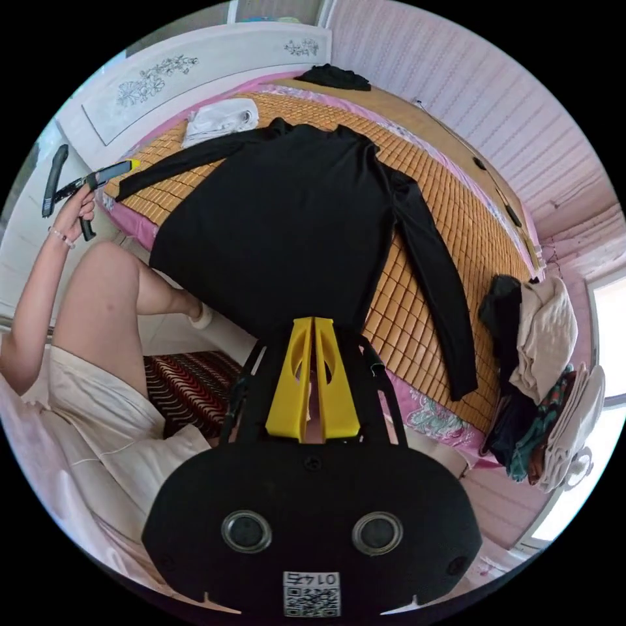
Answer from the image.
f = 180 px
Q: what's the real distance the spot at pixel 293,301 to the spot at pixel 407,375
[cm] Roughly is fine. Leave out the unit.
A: 26
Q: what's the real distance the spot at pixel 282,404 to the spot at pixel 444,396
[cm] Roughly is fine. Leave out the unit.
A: 43
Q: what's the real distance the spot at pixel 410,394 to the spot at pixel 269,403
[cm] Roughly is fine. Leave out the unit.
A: 36
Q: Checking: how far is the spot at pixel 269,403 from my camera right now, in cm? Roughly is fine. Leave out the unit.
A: 7
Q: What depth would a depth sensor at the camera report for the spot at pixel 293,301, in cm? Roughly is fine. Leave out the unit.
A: 31
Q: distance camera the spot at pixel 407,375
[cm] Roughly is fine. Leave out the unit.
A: 32
